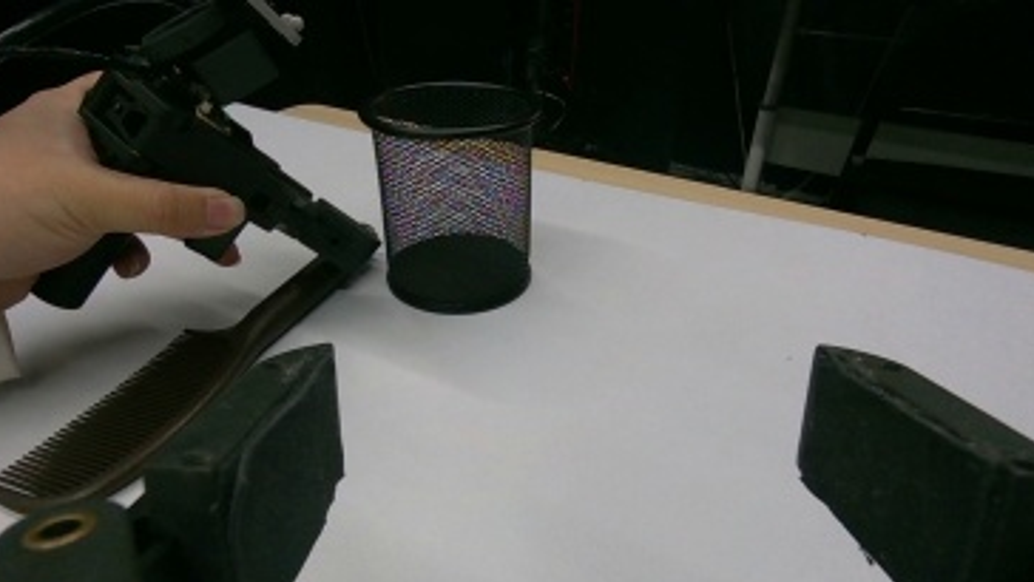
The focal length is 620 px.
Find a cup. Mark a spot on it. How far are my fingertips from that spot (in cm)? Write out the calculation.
Where the fingertips would meet: pixel (564, 386), depth ≈ 11.2 cm
Cup: pixel (458, 194), depth ≈ 29.0 cm
Forward = object depth - fingertip depth = 29.0 - 11.2 = 17.8 cm
Right of the fingertips ≈ -3.5 cm
Down from the fingertips ≈ -7.7 cm
Total distance = √(forward² + right² + down²) = √(17.8² + (-3.5)² + (-7.7)²) = 19.7 cm
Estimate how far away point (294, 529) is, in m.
0.079
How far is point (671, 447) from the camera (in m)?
0.253
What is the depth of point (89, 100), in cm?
23.7
